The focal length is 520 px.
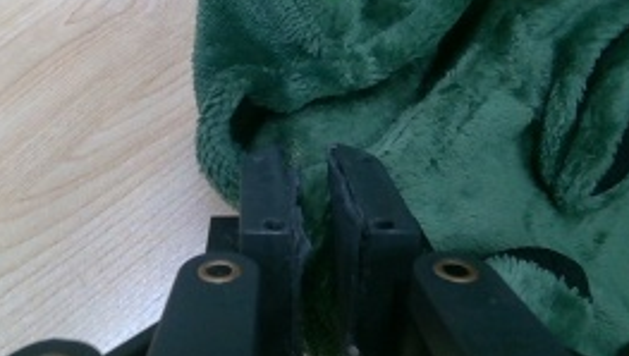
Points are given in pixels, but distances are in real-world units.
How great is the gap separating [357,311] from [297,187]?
2.6 centimetres

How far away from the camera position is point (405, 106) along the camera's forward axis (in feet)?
0.399

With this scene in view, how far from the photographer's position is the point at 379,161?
0.312 feet

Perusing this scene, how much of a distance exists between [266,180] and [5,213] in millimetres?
130

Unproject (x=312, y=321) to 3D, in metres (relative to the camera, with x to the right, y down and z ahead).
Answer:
(-0.001, 0.026, 0.095)

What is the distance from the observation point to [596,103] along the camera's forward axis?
0.134m

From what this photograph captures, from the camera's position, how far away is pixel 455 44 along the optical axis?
0.135 metres

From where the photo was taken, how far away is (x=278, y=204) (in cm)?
8.3

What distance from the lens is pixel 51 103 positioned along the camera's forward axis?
189 millimetres

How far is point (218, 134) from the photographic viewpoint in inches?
3.78

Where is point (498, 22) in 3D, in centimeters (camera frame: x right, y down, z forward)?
(4.5, -3.9, 13.3)

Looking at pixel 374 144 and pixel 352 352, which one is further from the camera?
pixel 374 144

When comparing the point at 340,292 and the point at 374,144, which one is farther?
the point at 374,144

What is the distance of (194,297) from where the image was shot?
0.217 feet

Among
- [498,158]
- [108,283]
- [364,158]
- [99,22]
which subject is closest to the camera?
[364,158]

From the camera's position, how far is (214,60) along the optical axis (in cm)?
10.5

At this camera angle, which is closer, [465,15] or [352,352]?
[352,352]

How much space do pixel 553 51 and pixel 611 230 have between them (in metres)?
0.056

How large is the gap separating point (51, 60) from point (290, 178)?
5.89 inches

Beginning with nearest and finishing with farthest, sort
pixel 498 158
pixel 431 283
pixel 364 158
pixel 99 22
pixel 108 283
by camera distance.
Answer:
pixel 431 283, pixel 364 158, pixel 498 158, pixel 108 283, pixel 99 22

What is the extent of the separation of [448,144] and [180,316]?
74mm

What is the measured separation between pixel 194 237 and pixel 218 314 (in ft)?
0.388

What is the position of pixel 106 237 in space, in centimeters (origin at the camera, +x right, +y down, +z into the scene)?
(-7.2, 2.1, 17.4)
